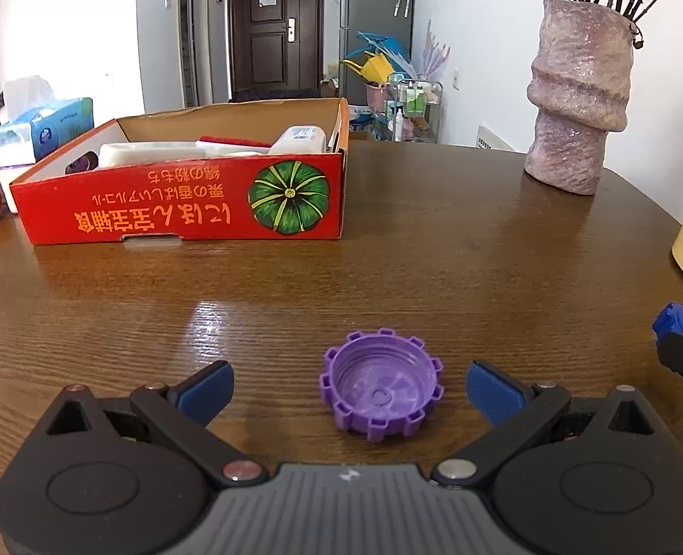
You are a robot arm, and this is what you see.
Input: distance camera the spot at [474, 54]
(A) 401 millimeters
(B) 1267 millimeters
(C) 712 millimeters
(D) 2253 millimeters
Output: B
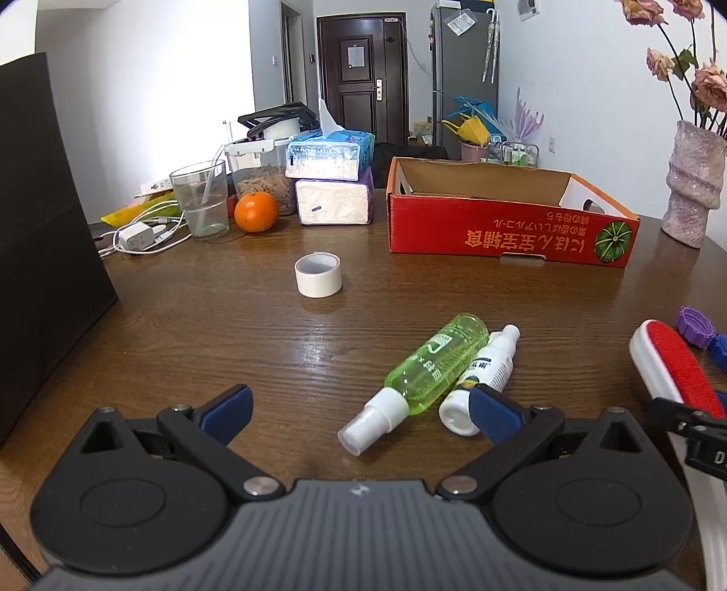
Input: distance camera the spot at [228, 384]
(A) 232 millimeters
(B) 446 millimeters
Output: A
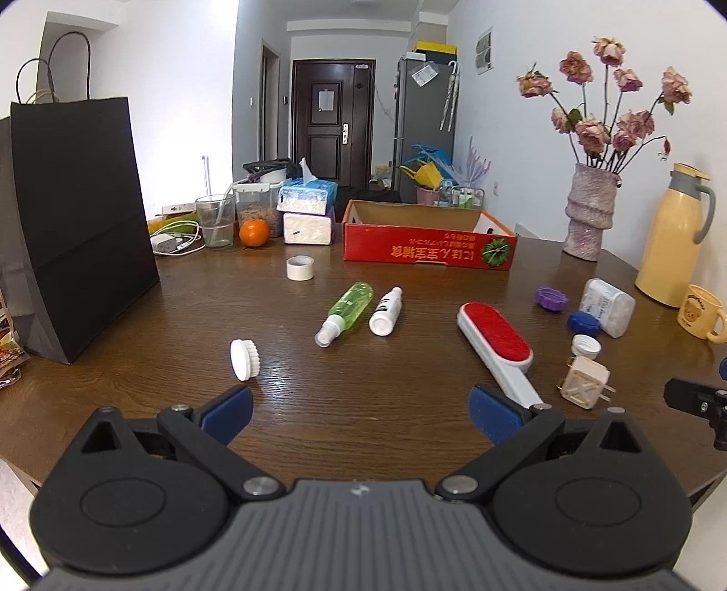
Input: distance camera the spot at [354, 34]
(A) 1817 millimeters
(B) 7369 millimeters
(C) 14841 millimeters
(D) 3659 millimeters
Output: D
